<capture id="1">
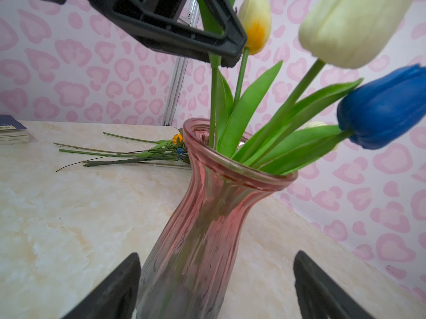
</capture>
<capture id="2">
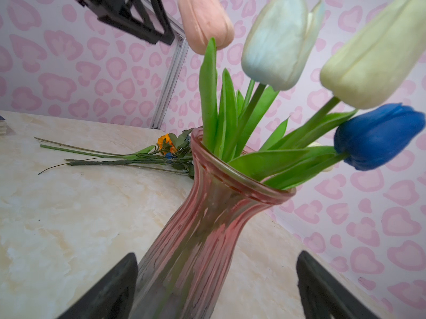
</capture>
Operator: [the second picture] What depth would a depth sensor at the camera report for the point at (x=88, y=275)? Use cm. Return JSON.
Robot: {"answer_cm": 22.4}
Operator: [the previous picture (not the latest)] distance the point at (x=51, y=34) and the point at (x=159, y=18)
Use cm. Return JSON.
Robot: {"answer_cm": 60.8}
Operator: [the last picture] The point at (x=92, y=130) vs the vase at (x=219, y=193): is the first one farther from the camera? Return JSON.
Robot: {"answer": true}
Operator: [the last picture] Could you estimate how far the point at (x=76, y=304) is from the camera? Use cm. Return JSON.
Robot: {"answer_cm": 6.3}
